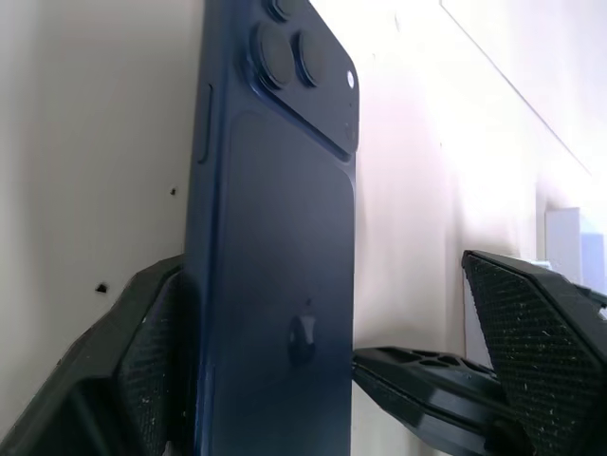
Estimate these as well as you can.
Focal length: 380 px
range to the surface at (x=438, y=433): 13.3 centimetres.
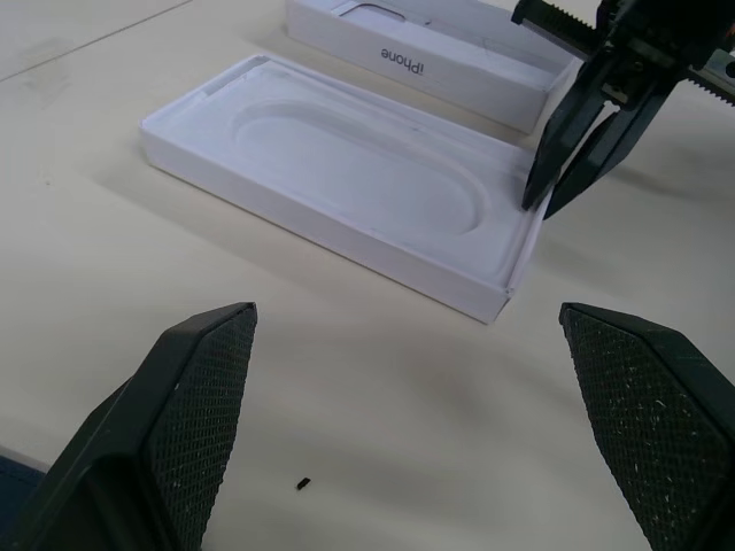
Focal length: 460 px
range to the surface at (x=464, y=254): 18.8 centimetres.
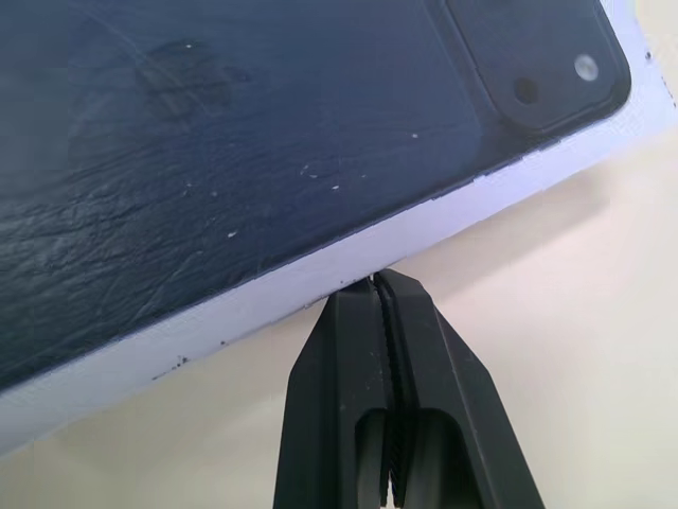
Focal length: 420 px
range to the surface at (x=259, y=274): 8.0 centimetres.
